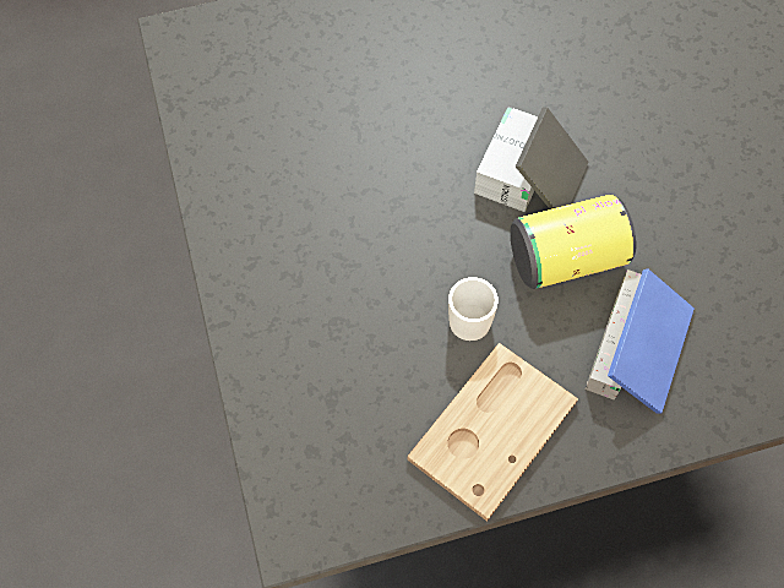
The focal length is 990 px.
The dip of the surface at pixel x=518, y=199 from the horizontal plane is 90°.
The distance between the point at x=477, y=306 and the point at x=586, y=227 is 13.7 centimetres.
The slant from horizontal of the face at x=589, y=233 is 19°.
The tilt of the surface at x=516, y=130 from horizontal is 0°.
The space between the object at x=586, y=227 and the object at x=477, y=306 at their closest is 4.2 centimetres.
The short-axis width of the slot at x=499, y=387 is 2.1 centimetres.
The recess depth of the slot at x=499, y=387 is 1.0 centimetres.
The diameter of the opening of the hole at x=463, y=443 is 3.0 centimetres.
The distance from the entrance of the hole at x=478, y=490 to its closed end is 0.9 centimetres.
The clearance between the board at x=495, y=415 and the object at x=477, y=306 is 1.7 centimetres.
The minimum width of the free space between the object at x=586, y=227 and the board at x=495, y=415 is 6.6 centimetres.
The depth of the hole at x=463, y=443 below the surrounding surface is 0.9 centimetres.
